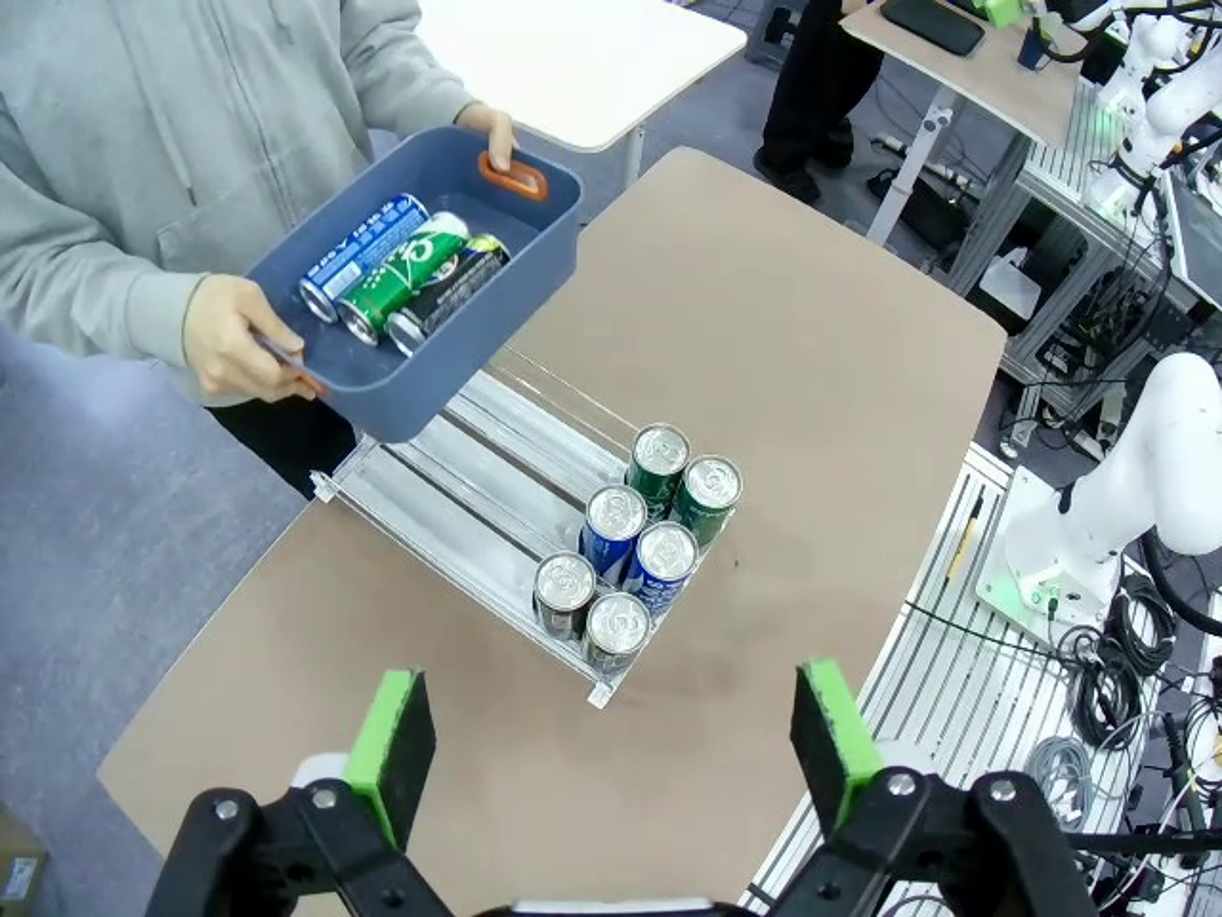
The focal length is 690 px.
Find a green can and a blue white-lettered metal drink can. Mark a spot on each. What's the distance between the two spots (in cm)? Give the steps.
Green can: pixel (711, 488), depth ≈ 59.5 cm
Blue white-lettered metal drink can: pixel (663, 558), depth ≈ 56.3 cm
Gap in the image plane ≈ 7.2 cm
Depth gap = 59.5 - 56.3 = 3.2 cm
Total distance = √(gap in the image plane² + depth gap²) = √(7.2² + 3.2²) = 7.9 cm
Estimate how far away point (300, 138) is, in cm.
57.0
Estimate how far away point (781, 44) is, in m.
2.77
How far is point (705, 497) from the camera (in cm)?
59.0
